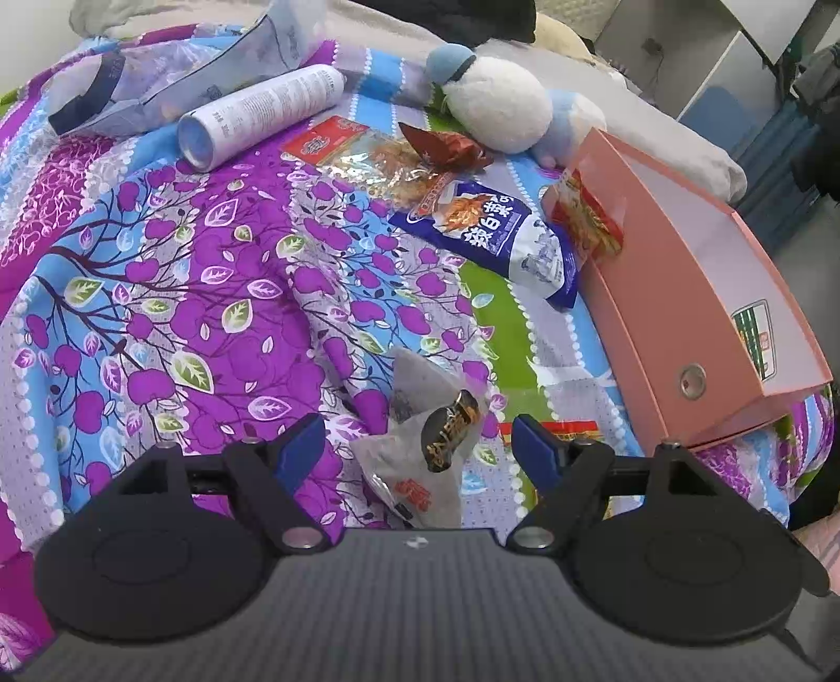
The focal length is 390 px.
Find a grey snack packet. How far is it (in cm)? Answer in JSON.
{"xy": [435, 446], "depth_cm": 17.8}
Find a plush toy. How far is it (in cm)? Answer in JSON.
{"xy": [499, 109], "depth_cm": 41.0}
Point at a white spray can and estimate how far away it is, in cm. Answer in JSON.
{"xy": [262, 115], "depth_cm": 30.0}
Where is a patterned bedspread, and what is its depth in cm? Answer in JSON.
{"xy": [157, 293], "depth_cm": 21.0}
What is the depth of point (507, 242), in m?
0.328
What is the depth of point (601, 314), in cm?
32.9
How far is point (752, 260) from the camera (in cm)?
42.2
